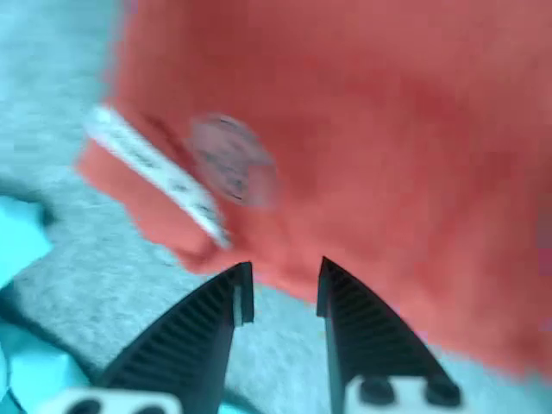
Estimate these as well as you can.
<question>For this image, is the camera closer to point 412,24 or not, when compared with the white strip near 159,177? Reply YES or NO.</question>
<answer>YES</answer>
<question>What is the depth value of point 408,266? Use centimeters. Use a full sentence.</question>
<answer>In this image, the depth of point 408,266 is roughly 17.3 centimeters.</answer>
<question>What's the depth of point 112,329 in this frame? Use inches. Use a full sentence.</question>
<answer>Seen from the camera, point 112,329 lies at a depth of 8.1 inches.</answer>
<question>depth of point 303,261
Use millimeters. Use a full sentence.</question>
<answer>The depth of point 303,261 is 179 millimeters.</answer>
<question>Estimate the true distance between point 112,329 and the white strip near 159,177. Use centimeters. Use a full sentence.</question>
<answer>distance from point 112,329 to the white strip near 159,177 is roughly 9.2 centimeters</answer>
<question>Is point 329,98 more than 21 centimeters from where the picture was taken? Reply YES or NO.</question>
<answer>NO</answer>
